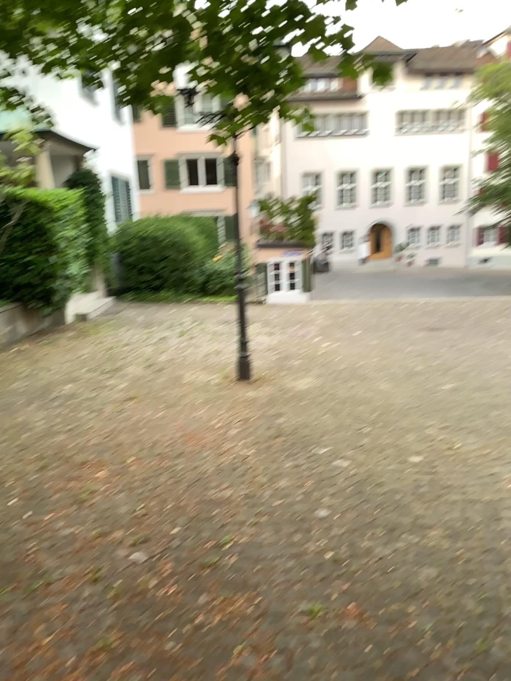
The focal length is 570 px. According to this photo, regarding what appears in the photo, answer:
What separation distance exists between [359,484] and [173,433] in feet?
5.78

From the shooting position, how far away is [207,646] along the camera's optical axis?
2.19 meters

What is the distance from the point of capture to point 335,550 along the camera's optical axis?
2871 mm

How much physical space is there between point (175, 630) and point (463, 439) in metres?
2.95

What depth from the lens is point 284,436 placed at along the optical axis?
15.3 feet

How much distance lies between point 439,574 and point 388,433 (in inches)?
81.0

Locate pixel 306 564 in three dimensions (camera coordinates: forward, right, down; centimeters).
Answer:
(276, 24, 110)

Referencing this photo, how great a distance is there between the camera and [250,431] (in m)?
4.81

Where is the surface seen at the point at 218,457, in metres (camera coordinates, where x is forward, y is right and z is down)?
(4.21, -0.28, 0.88)

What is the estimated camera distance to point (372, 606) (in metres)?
2.41

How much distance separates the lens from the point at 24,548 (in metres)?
2.98

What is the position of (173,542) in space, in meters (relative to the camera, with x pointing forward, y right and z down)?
(2.99, -0.44, 1.08)

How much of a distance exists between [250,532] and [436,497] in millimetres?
1194

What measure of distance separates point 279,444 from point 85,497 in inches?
61.3

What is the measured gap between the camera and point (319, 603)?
2445mm

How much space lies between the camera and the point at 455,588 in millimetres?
2523

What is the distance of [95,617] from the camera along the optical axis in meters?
2.39
